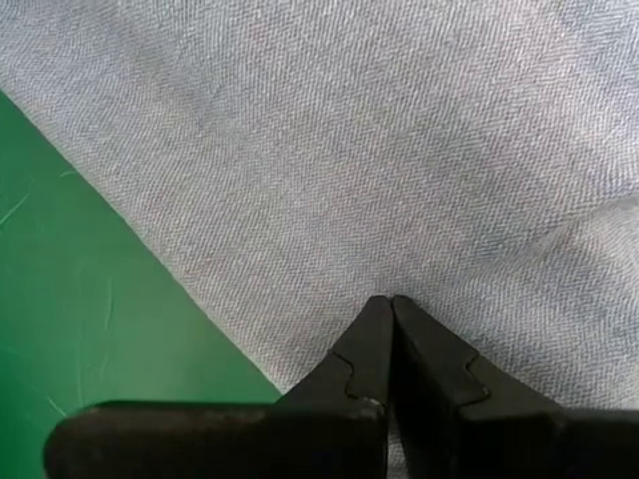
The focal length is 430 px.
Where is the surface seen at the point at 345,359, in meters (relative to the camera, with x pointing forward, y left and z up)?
(0.071, -0.004, -0.020)

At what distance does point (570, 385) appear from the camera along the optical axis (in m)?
0.090

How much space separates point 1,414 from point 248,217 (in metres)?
0.101

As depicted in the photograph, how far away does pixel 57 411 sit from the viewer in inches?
5.29

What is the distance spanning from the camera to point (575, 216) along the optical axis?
0.295ft

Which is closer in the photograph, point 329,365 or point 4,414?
point 329,365

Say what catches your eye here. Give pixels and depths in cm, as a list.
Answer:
- light blue jeans [393, 268]: 10.6 cm

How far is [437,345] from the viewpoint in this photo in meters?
0.077

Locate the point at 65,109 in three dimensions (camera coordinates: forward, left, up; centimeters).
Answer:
(12.1, 7.0, 3.6)

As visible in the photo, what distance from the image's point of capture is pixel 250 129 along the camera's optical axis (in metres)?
0.110

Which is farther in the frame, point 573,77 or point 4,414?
point 4,414

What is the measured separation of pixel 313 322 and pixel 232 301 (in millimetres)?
22

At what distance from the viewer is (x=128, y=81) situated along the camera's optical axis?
0.381 ft

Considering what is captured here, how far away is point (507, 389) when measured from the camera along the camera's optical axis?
61 mm

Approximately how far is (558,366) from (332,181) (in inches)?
2.62

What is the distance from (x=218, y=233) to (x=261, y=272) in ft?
0.050

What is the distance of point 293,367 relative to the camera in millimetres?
111
